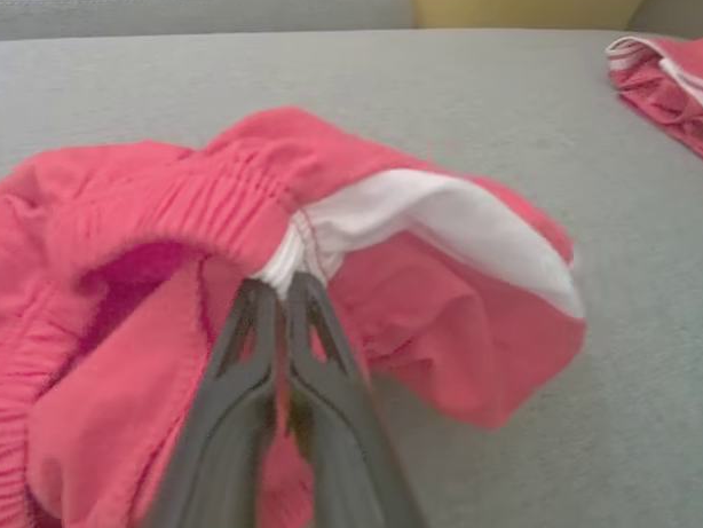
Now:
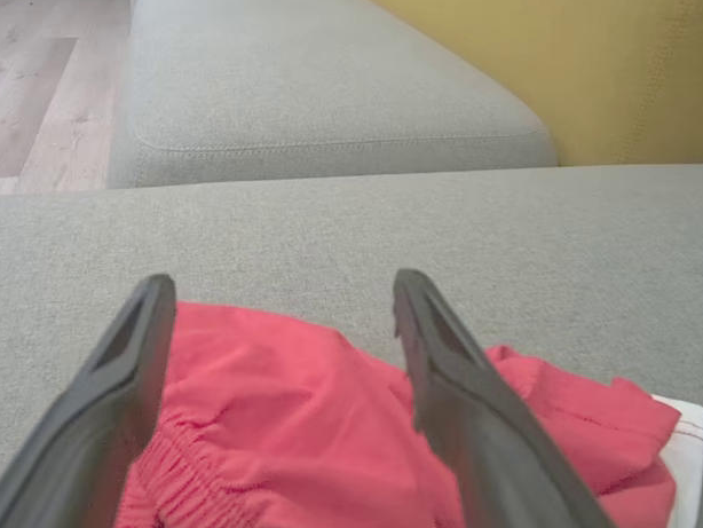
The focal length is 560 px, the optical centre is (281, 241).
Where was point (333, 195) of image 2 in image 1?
[176, 58]
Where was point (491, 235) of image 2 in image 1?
[350, 106]
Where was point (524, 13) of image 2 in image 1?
out of view
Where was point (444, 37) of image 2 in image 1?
out of view
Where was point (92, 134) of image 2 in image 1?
out of view
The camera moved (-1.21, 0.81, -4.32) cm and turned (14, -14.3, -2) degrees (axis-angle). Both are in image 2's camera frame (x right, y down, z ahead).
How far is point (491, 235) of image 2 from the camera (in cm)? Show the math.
Same point in image 1: (350, 106)
Lens distortion: small
With the camera's turn undone = (350, 106) rotated by (-14, 14.3, 2) degrees = (499, 247)
Parallax in y = 247 - 235 = 12 px
Pixels from centre = 247 - 241 = 6 px
Depth = (focal length * move down - pixels from centre * move ahead) / parallax = (560 * 0.81 - 6 * (-4.32)) / 12 = (453.6 - (-25.92)) / 12 = 479.52 / 12 = 40.0 cm
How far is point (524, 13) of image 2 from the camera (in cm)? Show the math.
Same point in image 1: out of view, so can't triangulate
Depth ≈ 83.0 cm
